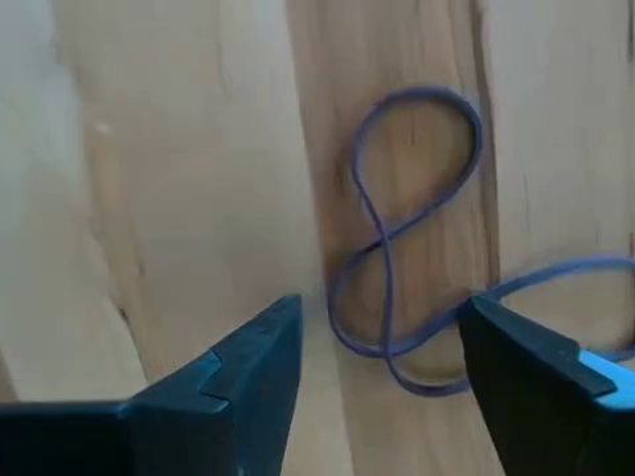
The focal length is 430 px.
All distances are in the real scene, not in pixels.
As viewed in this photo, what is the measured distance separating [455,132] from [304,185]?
37mm

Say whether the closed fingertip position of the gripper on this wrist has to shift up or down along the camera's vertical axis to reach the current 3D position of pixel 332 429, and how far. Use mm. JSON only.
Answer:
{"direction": "down", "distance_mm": 35}

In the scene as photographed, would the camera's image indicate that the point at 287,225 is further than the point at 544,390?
Yes

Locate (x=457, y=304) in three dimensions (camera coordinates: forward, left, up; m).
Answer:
(0.107, -0.036, -0.017)

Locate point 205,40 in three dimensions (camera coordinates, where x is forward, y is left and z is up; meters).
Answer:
(0.095, 0.024, 0.043)

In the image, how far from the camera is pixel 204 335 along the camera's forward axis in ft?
0.373

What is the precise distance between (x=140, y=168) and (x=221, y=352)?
54 mm

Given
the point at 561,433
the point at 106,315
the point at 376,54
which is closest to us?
the point at 561,433

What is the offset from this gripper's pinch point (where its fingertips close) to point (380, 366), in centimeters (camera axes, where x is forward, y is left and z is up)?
(0.5, 0.1, -1.6)

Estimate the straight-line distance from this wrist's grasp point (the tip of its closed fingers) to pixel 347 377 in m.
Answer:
0.022

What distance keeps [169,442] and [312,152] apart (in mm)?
72

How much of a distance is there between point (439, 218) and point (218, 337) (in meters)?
0.064

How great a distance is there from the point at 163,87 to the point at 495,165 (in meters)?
0.078

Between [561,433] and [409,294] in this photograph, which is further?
[409,294]

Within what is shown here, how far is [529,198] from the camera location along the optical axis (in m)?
0.099

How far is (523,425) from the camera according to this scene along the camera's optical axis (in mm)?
73

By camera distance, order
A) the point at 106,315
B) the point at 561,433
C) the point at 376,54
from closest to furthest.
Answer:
the point at 561,433, the point at 376,54, the point at 106,315

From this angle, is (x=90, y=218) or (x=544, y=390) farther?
(x=90, y=218)

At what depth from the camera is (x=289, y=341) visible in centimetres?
8.6

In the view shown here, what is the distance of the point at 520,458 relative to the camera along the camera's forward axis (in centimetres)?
7.4

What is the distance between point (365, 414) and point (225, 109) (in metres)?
0.087

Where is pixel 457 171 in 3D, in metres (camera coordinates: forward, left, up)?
(0.099, -0.033, 0.016)

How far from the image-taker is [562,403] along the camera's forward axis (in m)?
0.061

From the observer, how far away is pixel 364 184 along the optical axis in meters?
0.101

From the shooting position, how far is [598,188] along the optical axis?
0.320 ft

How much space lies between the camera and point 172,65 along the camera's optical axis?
97mm

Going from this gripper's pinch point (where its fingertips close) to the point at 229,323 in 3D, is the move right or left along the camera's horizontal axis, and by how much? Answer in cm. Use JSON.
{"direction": "left", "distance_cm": 4.1}
